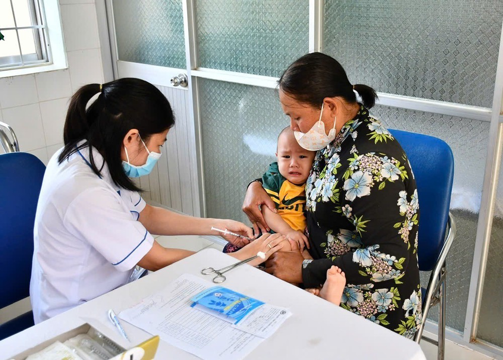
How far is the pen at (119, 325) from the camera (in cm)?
115.0
